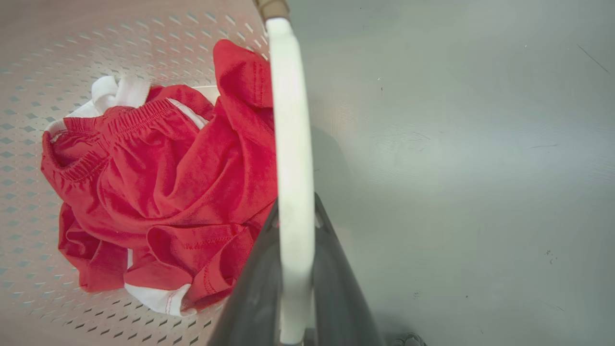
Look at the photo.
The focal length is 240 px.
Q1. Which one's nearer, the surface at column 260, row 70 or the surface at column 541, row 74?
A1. The surface at column 260, row 70.

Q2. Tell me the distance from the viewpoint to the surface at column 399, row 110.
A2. Approx. 35.0cm.

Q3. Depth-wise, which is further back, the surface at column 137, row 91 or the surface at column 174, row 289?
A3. The surface at column 137, row 91.

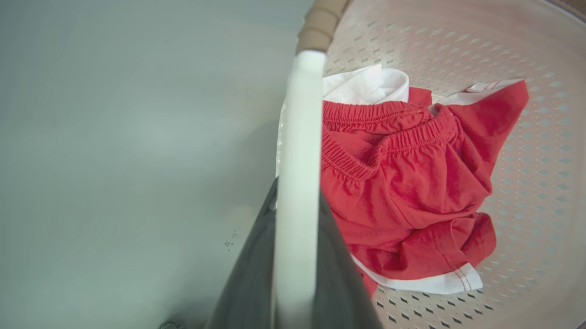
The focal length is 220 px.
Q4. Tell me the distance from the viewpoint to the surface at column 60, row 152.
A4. Approx. 27.7cm.

